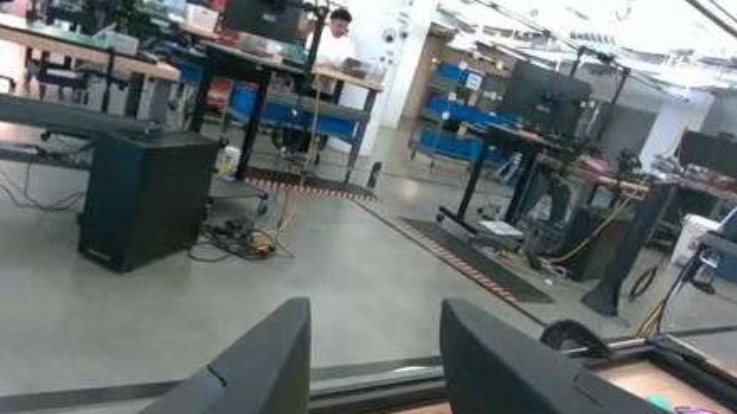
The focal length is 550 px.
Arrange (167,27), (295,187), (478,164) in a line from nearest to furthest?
(167,27) → (295,187) → (478,164)

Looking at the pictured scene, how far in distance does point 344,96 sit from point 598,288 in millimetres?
2823

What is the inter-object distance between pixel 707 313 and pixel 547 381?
4.58 metres

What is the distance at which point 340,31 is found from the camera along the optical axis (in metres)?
4.22

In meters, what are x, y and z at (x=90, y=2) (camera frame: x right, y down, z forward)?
(-1.458, -1.070, 2.766)

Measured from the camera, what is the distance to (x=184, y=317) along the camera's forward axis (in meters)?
2.11

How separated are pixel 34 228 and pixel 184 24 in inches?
50.56

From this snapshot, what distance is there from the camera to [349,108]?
4.79m

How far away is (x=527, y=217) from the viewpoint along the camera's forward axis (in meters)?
4.45

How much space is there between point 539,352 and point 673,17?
594.4cm

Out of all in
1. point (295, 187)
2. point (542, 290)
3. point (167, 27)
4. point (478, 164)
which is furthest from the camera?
point (478, 164)

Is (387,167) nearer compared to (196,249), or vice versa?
(196,249)

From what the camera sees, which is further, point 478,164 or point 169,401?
point 478,164

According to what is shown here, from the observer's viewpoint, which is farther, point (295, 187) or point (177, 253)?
point (295, 187)

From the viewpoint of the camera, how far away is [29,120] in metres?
2.09

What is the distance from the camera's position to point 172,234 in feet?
8.18

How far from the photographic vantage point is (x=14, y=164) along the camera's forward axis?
3039 mm

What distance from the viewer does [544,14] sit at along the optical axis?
5567 millimetres

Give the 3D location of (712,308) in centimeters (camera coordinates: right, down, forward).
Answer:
(250.6, 74.9, 412.9)

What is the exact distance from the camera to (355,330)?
2.44 metres

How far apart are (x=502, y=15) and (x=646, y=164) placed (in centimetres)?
200.2

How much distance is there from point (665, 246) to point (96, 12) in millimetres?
4164

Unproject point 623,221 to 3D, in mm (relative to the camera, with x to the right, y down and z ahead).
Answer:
(1761, 103, 3914)
